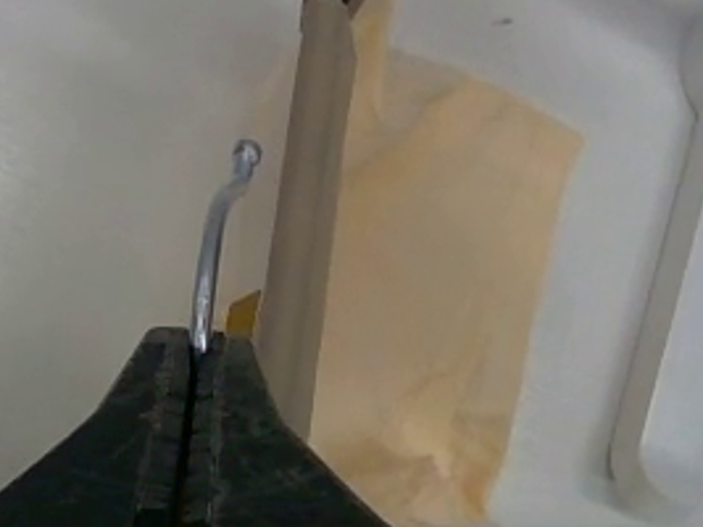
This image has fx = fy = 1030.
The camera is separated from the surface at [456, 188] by forty centimetres.
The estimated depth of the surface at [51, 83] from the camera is thirty-four centimetres.
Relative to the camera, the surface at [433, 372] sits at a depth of thirty-nine centimetres.
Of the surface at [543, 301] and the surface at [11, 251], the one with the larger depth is the surface at [543, 301].
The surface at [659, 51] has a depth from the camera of forty-three centimetres.
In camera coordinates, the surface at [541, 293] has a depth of forty-one centimetres.
